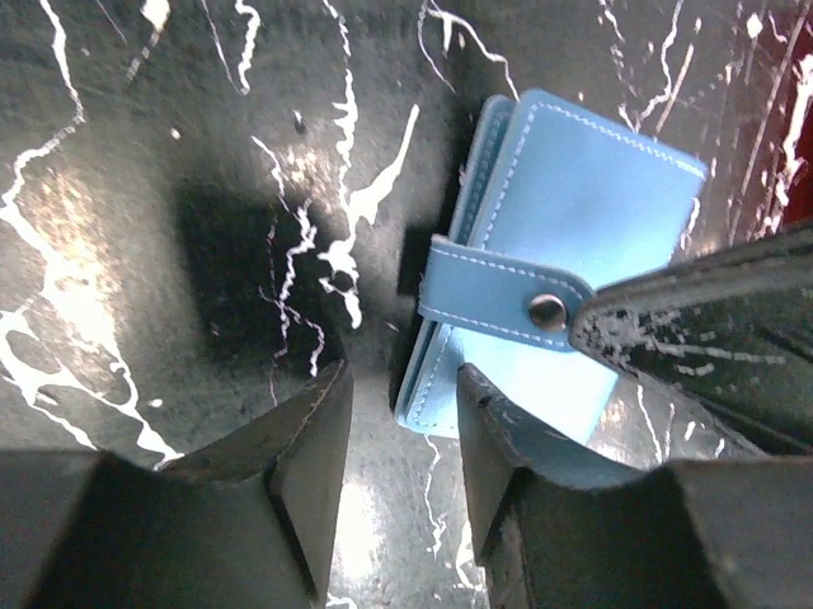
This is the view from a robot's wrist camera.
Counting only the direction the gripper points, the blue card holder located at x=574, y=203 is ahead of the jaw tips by 3 centimeters.
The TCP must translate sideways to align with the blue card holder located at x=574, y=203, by 5 centimeters right.
